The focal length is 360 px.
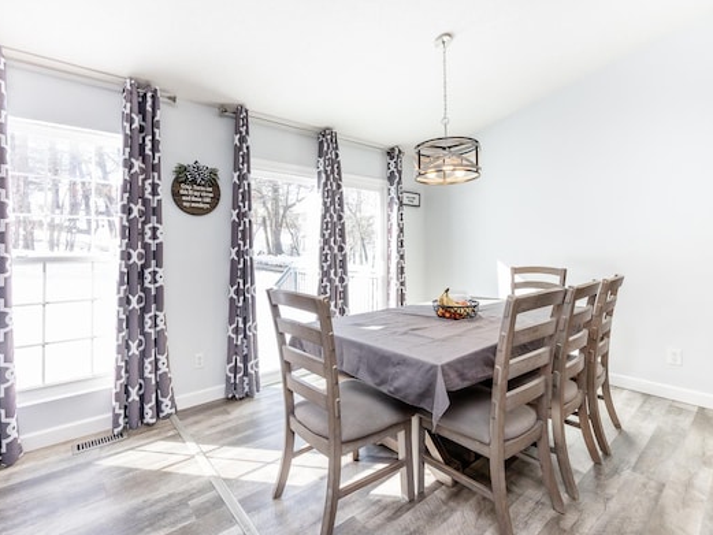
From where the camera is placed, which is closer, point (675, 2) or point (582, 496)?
point (582, 496)

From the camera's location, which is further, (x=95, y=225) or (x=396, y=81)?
(x=396, y=81)

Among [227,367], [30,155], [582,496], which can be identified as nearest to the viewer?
[582,496]

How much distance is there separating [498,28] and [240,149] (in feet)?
7.24

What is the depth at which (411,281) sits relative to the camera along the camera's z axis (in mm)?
4702

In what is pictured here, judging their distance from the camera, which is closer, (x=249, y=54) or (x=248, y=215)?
(x=249, y=54)

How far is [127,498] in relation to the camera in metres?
1.81

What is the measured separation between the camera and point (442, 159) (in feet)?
7.33

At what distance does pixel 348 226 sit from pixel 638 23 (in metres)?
2.97

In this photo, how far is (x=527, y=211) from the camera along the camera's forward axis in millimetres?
3933

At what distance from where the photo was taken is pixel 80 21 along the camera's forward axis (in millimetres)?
2016

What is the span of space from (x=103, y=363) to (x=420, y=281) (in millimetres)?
3573

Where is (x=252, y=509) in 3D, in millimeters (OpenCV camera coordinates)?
(-513, 1186, 1737)

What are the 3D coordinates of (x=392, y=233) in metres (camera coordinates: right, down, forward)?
(0.42, -0.41, 4.34)

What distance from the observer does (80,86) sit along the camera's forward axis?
7.87 ft

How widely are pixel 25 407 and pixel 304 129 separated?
3.09 meters

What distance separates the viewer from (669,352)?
3098 millimetres

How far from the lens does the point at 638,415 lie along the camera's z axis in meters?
2.77

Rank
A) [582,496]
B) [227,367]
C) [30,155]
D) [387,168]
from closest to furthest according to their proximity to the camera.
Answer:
[582,496], [30,155], [227,367], [387,168]

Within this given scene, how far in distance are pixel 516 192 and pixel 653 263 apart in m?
1.40

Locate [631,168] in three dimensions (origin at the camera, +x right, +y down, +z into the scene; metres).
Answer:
(2.41, -0.87, 3.26)

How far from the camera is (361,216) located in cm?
430

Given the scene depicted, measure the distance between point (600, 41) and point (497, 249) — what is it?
2049 millimetres
